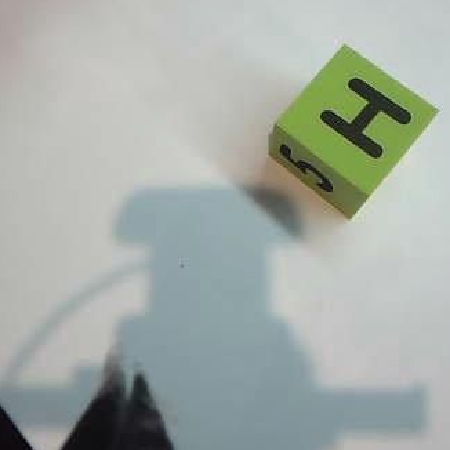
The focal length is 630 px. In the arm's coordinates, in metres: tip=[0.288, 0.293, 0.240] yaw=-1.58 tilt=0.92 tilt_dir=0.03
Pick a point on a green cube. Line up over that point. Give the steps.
Green cube: at (355, 130)
Where the gripper would land: (195, 386)
Offset right in the image ≈ 0.071 m
Offset up in the image ≈ 0.106 m
Image right, in the arm's axes = (cos(yaw), sin(yaw)) = (cos(-1.58), sin(-1.58)) = (-0.009, -1.000)
Image up, in the arm's axes = (-sin(yaw), cos(yaw)) = (1.000, -0.009)
Move = offset right × image right + offset up × image up = 0.071 × (-0.009, -1.000) + 0.106 × (1.000, -0.009) = (0.105, -0.072) m
Goal = tip + move = (0.288, 0.293) + (0.105, -0.072) = (0.393, 0.221) m
Length of the move = √(0.105² + (-0.072)²) = 0.127 m
Lined up to begin with (within 0.02 m)? 0.127 ≥ 0.02, so no
